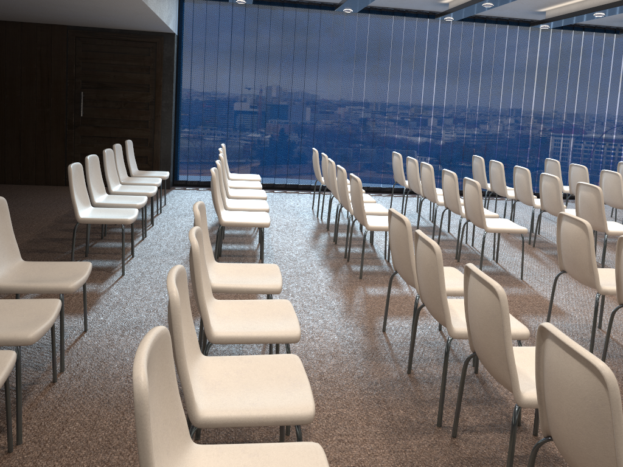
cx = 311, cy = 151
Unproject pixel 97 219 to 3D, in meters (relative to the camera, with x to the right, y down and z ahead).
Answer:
(-1.78, 0.57, 4.44)

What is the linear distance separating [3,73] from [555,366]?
8494mm

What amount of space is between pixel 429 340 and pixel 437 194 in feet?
10.9

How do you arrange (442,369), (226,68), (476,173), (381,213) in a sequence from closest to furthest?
(442,369)
(381,213)
(476,173)
(226,68)

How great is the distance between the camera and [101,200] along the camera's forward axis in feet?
17.1

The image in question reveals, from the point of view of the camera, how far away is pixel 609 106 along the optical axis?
963cm

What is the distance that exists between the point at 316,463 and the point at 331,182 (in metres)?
4.45

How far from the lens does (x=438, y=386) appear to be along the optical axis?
9.82 feet

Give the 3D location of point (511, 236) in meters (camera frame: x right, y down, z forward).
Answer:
(2.50, 1.07, 6.65)

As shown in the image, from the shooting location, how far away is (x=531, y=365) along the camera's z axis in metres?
2.34

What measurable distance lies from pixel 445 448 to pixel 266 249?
10.6 feet

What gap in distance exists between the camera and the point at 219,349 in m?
3.28

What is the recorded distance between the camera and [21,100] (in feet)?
26.4

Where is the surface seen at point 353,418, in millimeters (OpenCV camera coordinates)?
(210, 1327, 2643)

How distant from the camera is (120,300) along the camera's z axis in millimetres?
3954

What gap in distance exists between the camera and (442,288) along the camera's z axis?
8.54 ft

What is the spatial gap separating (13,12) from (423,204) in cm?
643

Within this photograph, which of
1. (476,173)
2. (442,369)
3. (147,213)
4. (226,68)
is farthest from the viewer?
(226,68)

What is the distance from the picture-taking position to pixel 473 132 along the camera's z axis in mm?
9368

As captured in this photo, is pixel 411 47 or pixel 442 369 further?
pixel 411 47

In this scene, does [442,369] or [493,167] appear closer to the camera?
[442,369]

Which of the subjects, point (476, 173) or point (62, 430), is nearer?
point (62, 430)

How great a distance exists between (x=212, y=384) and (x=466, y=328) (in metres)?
1.30
